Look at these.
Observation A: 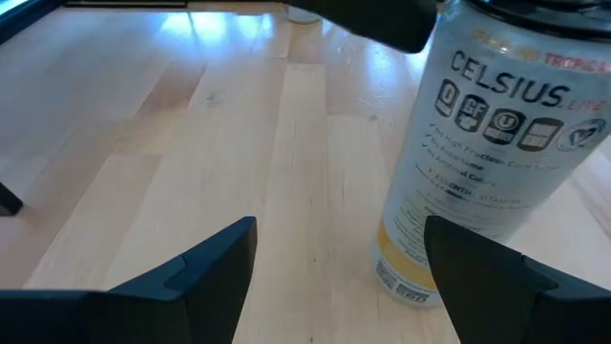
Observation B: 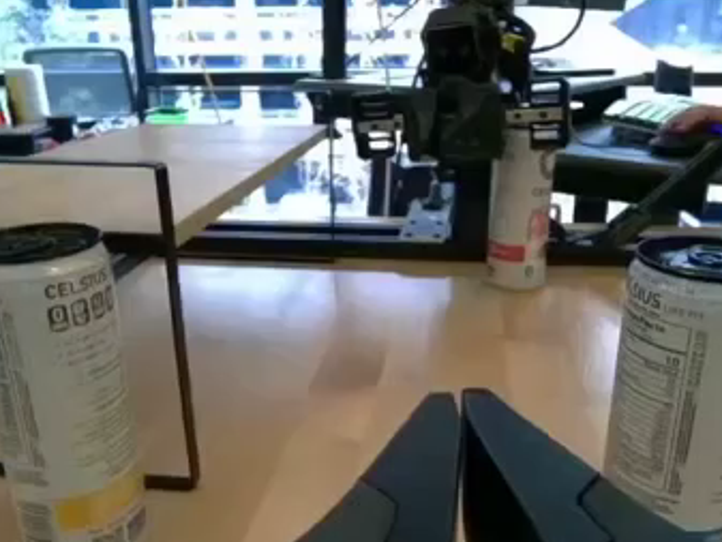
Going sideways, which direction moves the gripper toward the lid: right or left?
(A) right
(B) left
B

